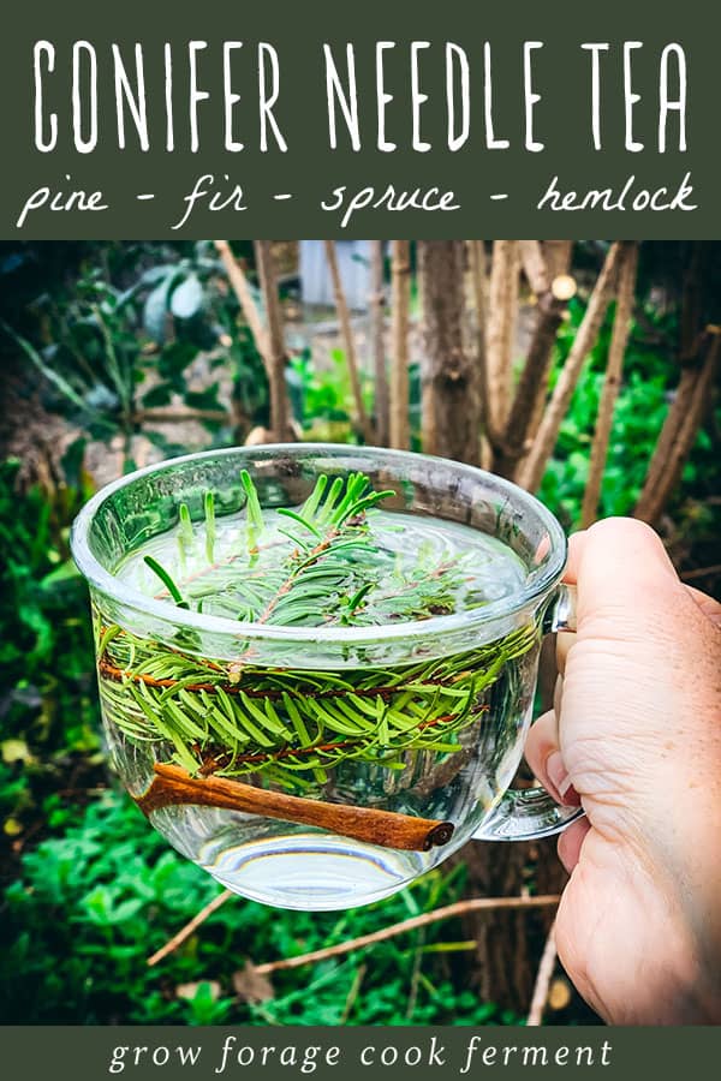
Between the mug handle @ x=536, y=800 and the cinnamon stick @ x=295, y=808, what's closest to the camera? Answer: The cinnamon stick
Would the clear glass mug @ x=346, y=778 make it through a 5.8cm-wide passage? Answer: No
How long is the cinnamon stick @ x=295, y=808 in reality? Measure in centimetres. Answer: 6.5cm
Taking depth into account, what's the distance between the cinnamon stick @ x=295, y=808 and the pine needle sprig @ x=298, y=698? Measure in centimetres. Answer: 2.7cm
